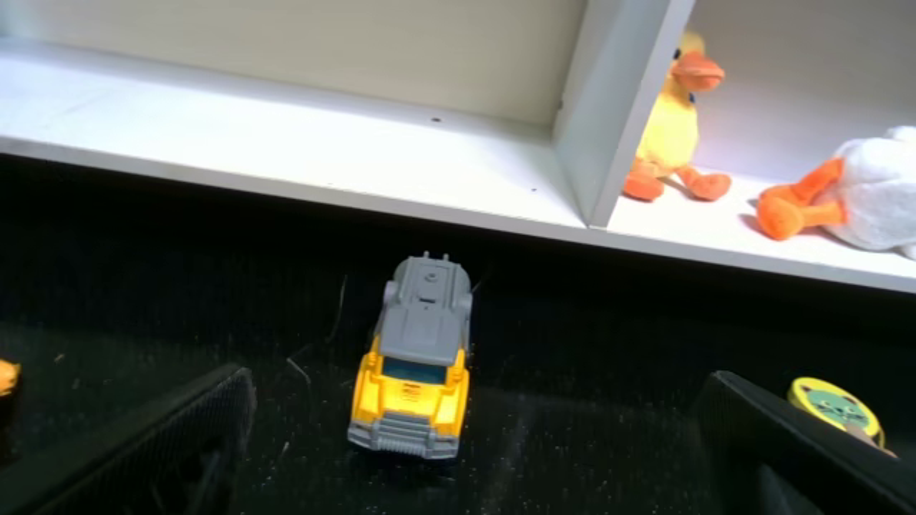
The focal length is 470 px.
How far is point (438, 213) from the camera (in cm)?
30.2
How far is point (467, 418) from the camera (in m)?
0.28
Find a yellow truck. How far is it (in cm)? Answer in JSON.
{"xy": [415, 378], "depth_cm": 23.5}
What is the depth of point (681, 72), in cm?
33.8
